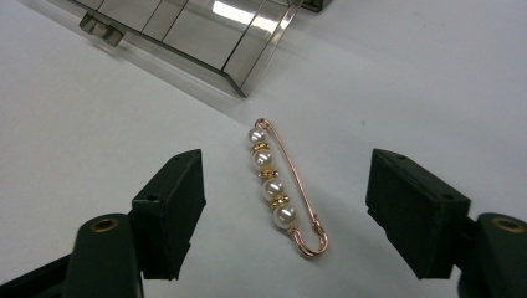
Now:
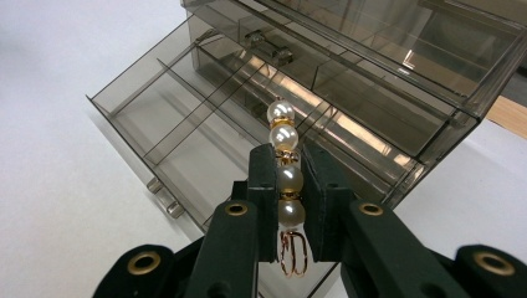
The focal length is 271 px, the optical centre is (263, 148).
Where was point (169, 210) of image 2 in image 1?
[107, 41]
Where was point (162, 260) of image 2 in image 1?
on the gripper
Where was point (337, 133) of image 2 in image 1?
out of view
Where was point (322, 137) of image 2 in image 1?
out of view
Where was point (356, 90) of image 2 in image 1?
out of view
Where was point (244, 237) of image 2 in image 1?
on the gripper
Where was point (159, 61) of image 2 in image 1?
out of view
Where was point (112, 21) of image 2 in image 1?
out of view
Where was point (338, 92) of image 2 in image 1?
out of view
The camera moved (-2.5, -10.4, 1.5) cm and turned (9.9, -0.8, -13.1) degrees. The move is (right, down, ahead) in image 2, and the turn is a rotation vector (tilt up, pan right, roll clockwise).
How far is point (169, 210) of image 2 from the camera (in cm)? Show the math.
In image 1: (107, 41)
Lens distortion: small
Without the rotation = (107, 41) rotated by (-9.9, 0.8, 13.1) degrees = (142, 63)
Shift in y = 63 - 210 = -147 px
Pixels from centre = 63 - 148 = -85 px
Depth = (focal length × move down - pixels from centre × move ahead) / shift = (271 × (-10.4) - (-85) × 1.5) / (-147) = (-2818.4 - (-127.5)) / (-147) = -2690.9 / (-147) = 18.3 cm
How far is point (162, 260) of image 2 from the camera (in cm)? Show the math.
In image 1: it moves with the camera, so can't triangulate
Depth ≈ 5.8 cm
